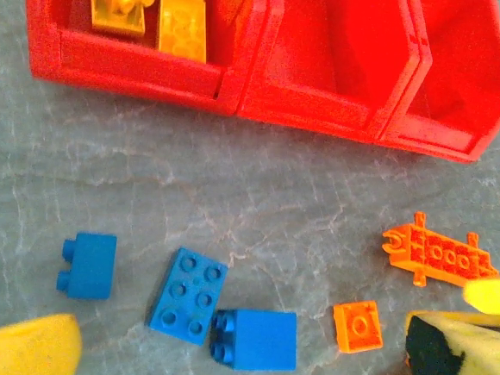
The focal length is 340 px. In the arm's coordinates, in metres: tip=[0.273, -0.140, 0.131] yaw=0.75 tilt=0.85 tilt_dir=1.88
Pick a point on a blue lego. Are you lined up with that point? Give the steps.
Blue lego: at (184, 310)
Spot straight below the gripper: (161, 323)
Error right in the picture ≈ 0.013 m
Error up in the picture ≈ 0.007 m
Picture right, in the arm's axes = (cos(yaw), sin(yaw)) = (cos(0.75), sin(0.75)) = (0.732, 0.682)
Picture up, in the arm's axes = (-sin(yaw), cos(yaw)) = (-0.682, 0.732)
Move = error right × picture right + error up × picture up = 0.013 × (0.732, 0.682) + 0.007 × (-0.682, 0.732) = (0.005, 0.014) m
New position = tip + move = (0.273, -0.140) + (0.005, 0.014) = (0.278, -0.126) m
Length of the move = √(0.005² + 0.014²) = 0.015 m
Lined up (within 0.02 m)? 0.015 < 0.02, so yes
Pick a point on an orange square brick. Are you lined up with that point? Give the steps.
Orange square brick: at (356, 319)
Spot straight below the gripper: (161, 323)
Error right in the picture ≈ 0.140 m
Error up in the picture ≈ -0.001 m
Picture right, in the arm's axes = (cos(yaw), sin(yaw)) = (cos(0.75), sin(0.75)) = (0.732, 0.682)
Picture up, in the arm's axes = (-sin(yaw), cos(yaw)) = (-0.682, 0.732)
Move = error right × picture right + error up × picture up = 0.140 × (0.732, 0.682) + (-0.001) × (-0.682, 0.732) = (0.103, 0.095) m
New position = tip + move = (0.273, -0.140) + (0.103, 0.095) = (0.376, -0.045) m
Length of the move = √(0.103² + 0.095²) = 0.140 m
Lined up (within 0.02 m)? 0.140 ≥ 0.02, so no
